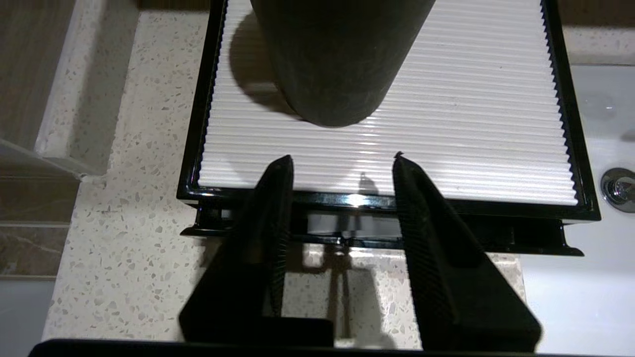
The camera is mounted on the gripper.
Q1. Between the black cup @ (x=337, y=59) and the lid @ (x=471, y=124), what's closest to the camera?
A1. the black cup

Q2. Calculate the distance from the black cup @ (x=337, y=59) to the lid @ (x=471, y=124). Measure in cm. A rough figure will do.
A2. 9 cm

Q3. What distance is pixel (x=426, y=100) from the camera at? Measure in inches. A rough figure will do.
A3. 7 in

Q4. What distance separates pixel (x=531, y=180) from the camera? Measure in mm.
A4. 161 mm

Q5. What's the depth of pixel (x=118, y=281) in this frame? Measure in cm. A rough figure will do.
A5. 21 cm

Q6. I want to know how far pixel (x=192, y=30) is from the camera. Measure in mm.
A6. 269 mm

